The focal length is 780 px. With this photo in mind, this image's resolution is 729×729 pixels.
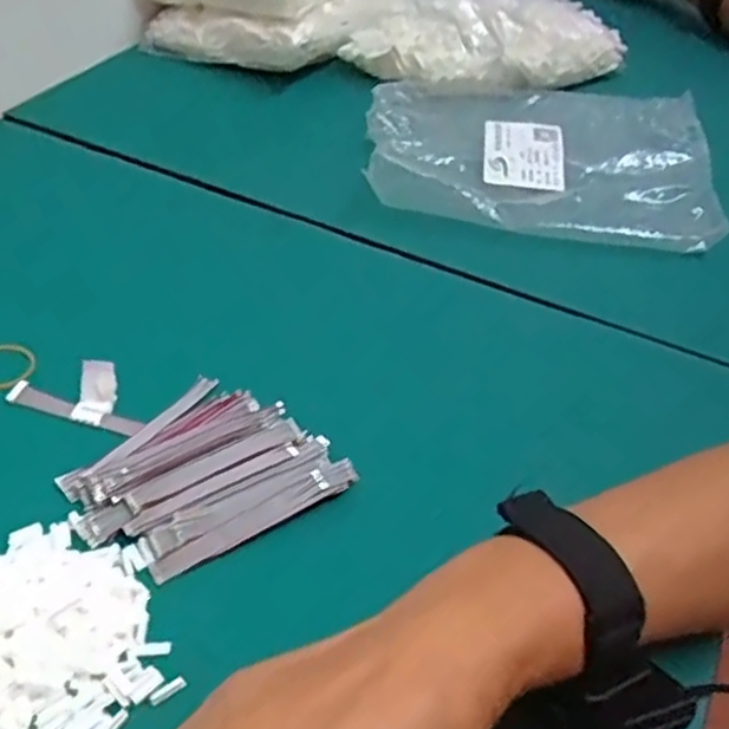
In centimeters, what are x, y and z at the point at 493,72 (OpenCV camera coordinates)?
(11.1, -25.2, 66.6)

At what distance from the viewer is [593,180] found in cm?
56.7

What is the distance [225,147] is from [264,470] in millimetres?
426

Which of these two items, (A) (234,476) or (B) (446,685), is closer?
(B) (446,685)

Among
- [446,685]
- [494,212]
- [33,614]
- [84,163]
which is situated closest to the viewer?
[446,685]

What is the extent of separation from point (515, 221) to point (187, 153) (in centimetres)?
35.0

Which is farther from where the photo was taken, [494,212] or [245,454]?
[494,212]

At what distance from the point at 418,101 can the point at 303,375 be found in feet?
0.797

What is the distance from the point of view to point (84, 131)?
2.375 ft

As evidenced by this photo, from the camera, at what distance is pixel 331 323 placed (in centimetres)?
53.5

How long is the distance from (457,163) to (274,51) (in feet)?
0.692

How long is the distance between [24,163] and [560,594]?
1.684 feet

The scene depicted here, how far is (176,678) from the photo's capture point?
0.317 metres

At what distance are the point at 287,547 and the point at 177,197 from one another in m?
0.312

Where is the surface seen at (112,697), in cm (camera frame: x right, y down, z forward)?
(-9.8, 13.0, 30.8)

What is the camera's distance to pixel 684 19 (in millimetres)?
864

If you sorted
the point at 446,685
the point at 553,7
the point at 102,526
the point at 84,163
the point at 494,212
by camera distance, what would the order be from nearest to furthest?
the point at 446,685 → the point at 102,526 → the point at 494,212 → the point at 84,163 → the point at 553,7

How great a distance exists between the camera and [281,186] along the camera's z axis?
0.714 metres

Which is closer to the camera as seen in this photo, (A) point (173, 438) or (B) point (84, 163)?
(A) point (173, 438)

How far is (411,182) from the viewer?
0.538 meters

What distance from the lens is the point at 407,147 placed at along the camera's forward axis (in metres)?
0.577

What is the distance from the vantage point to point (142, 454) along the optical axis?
14.87 inches

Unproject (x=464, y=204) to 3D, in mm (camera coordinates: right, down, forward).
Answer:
(69, -109, 528)
